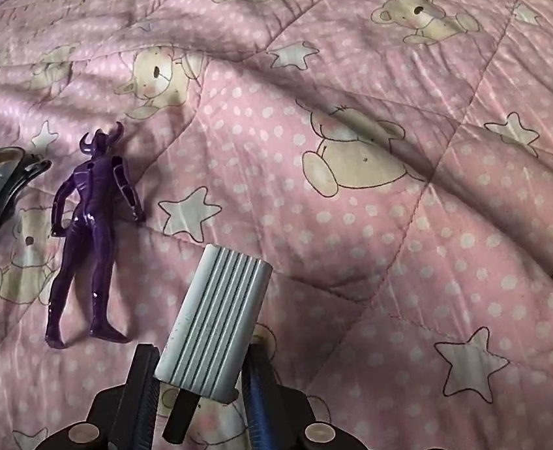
**distance from camera to the grey ribbed charger located at x=214, y=322, in mm?**
104 mm

**Compute the depth of the point at x=347, y=124 in camera coordinates. (in mm)**
173 mm

**Which is farther away in this picture, the point at x=411, y=285 or the point at x=311, y=181?**
the point at x=311, y=181

**Is the point at x=213, y=415 more than 85 mm from where the picture was taken? Reply YES or NO.**
YES

